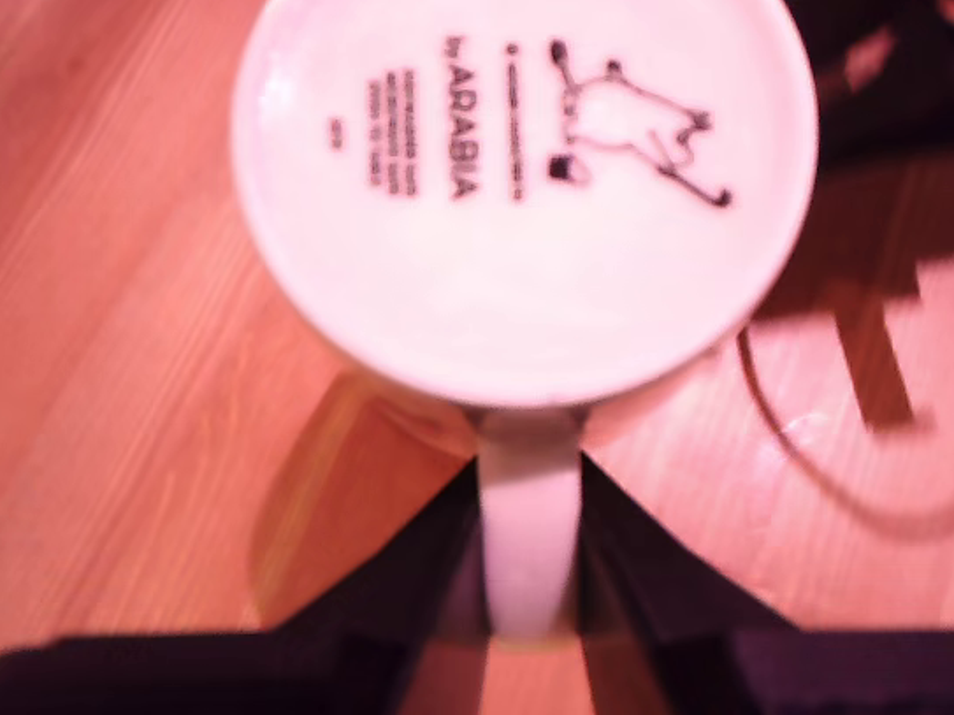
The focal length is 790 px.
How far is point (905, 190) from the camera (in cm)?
28.3
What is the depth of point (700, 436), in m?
0.258
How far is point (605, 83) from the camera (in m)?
0.099
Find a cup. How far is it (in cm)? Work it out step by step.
Position in the image: (527, 122)
Edge pixels: (337, 347), (806, 56)
Span in the image = sqrt((806 - 337)**2 + (347 - 56)**2) = 552 px
True span ~ 6.7 cm
Depth = focal length * true span / span in the image = 790 * 6.7 / 552 = 9.6 cm
